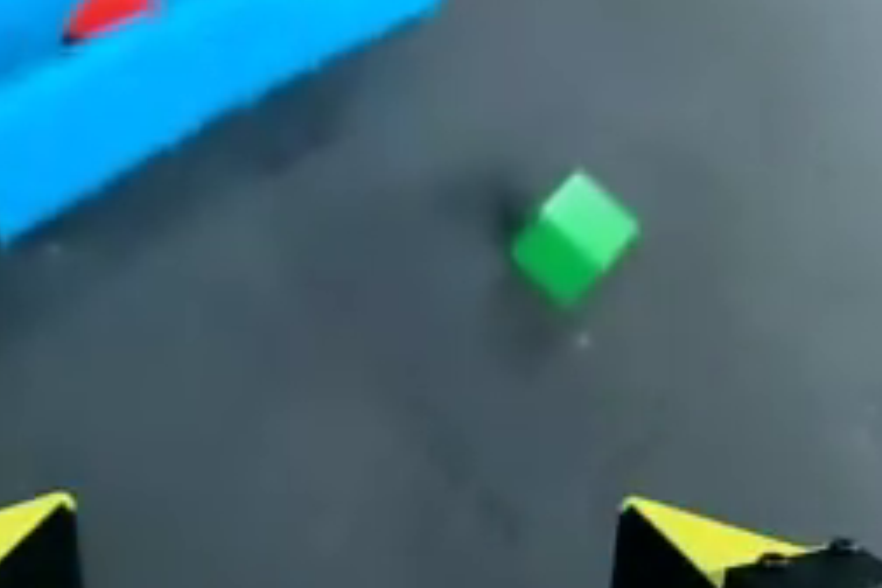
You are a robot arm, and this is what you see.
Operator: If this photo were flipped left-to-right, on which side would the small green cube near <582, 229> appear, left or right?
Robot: left
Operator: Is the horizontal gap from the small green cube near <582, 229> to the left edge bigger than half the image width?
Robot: yes
